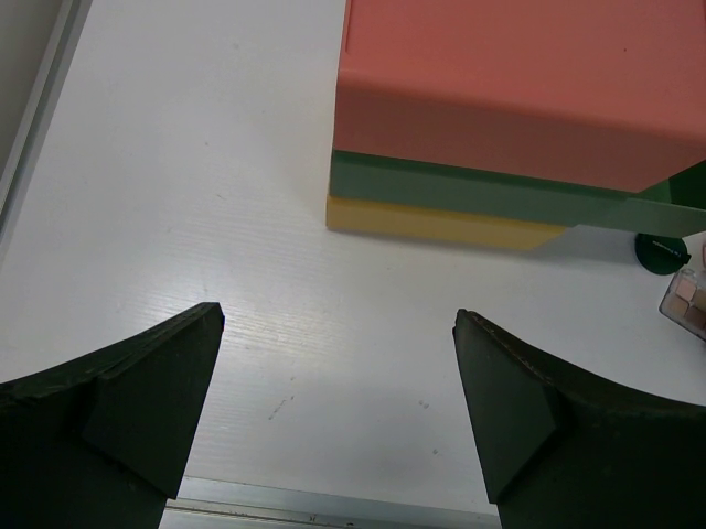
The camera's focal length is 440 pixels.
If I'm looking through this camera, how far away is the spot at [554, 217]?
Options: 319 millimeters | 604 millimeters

319 millimeters

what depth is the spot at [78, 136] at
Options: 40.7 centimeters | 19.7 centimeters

40.7 centimeters

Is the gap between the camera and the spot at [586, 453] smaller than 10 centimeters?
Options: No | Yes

Yes

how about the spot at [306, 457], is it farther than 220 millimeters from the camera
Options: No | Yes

Yes

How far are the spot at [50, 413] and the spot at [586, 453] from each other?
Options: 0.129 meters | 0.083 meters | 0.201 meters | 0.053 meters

0.083 meters

